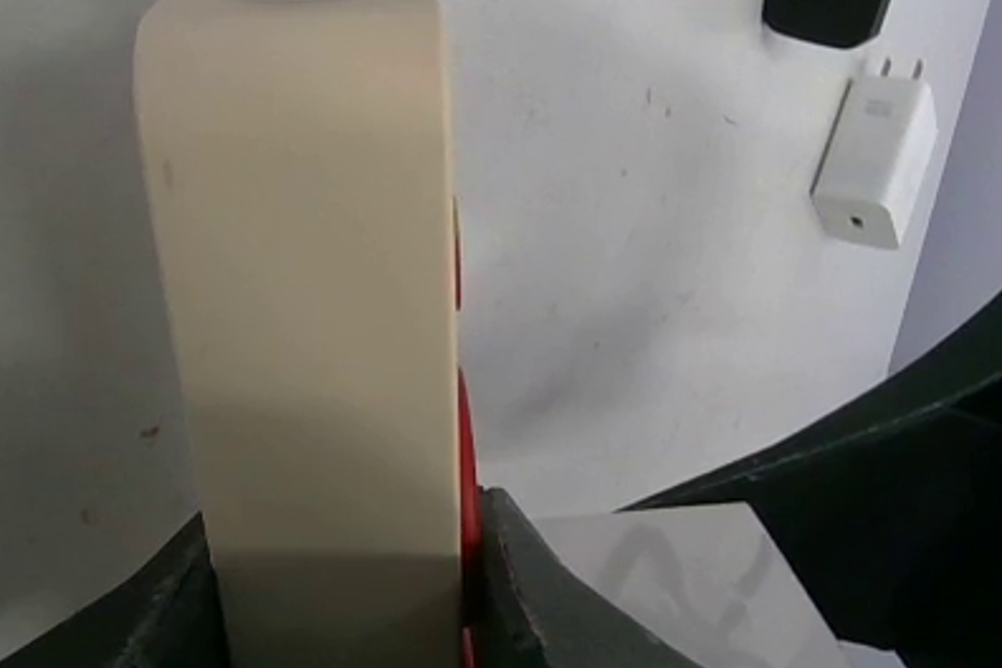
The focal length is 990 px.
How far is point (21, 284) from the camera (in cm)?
12.9
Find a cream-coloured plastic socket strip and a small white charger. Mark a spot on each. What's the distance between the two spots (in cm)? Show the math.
Cream-coloured plastic socket strip: pixel (292, 115), depth: about 8.5 cm
Small white charger: pixel (884, 142), depth: about 39.3 cm
Difference in the image plane: about 20.6 cm
Depth difference = 39.3 - 8.5 = 30.8 cm
Distance = sqrt(difference in the image plane^2 + depth difference^2) = sqrt(20.6^2 + 30.8^2) = 37.1 cm
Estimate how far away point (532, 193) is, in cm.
22.9
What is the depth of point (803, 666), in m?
0.143
